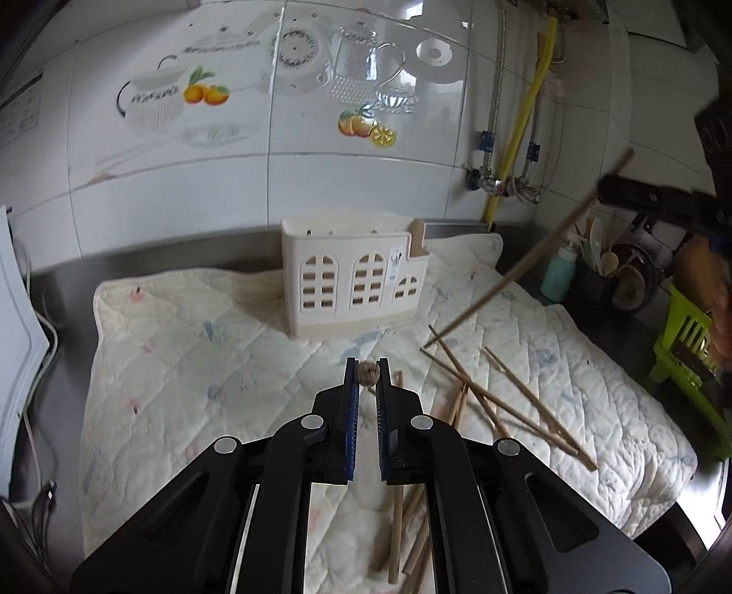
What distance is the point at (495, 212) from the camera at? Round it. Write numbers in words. Fifty-seven centimetres.
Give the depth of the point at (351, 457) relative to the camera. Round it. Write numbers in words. Seven centimetres.
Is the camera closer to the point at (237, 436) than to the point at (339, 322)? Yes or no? Yes.
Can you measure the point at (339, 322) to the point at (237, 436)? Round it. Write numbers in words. Nineteen centimetres.
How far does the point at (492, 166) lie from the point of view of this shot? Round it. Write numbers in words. Fifty-one centimetres.
